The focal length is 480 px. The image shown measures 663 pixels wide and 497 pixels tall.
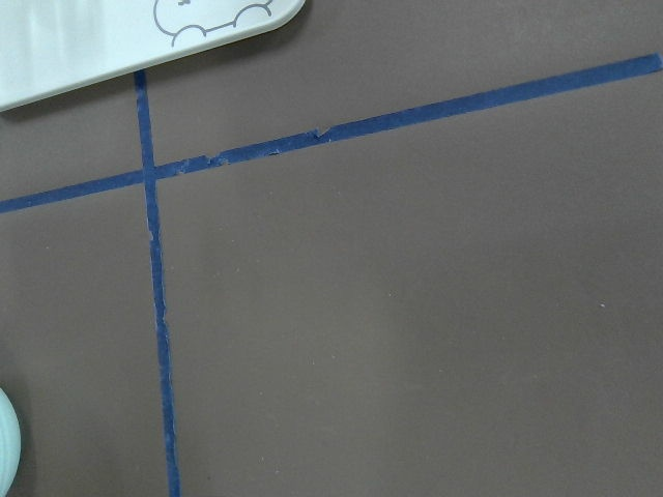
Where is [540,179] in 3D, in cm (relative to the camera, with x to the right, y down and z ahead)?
(11.7, -3.8, 27.0)

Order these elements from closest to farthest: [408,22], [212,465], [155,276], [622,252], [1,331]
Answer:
[622,252], [408,22], [212,465], [155,276], [1,331]

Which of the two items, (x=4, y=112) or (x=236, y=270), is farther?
(x=4, y=112)

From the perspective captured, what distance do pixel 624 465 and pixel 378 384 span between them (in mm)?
135

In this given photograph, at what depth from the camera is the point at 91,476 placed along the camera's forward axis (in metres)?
0.350

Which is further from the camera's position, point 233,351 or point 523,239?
point 233,351

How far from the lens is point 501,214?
0.275 meters

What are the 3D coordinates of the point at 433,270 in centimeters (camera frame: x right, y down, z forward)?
(6.0, 1.4, 28.5)

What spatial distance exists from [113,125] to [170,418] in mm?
219

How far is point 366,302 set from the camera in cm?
29.6

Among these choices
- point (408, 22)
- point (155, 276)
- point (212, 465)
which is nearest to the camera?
point (408, 22)

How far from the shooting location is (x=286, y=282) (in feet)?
1.025

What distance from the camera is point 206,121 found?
0.336 metres

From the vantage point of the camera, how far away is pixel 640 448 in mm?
249

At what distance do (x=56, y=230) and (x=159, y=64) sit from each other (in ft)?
0.494

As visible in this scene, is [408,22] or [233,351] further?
[233,351]

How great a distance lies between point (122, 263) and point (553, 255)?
0.290 meters

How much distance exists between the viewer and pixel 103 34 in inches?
14.33

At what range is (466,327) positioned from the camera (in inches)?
10.93

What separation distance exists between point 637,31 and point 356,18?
6.31 inches

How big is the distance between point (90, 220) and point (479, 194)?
28.1cm

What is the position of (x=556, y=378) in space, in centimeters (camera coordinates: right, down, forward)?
(12.3, 7.2, 26.2)

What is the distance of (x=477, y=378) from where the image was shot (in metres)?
0.275
